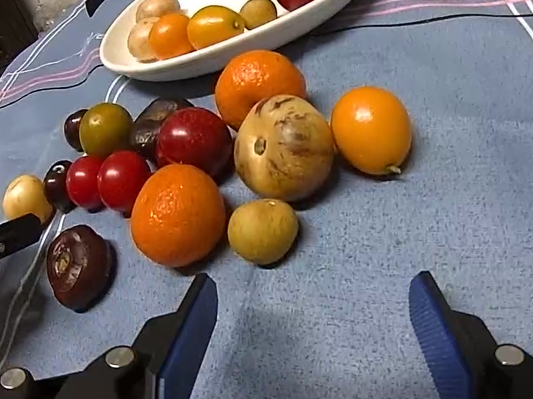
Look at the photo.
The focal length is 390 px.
When shrinking the frame from the right edge only, which survives the crop longest, the smaller orange at column 371, row 127 or the large orange at column 178, row 215? Answer: The large orange.
If the left and right halves of the photo were swapped, would the smaller orange at column 371, row 127 end up in the right half? Answer: No.
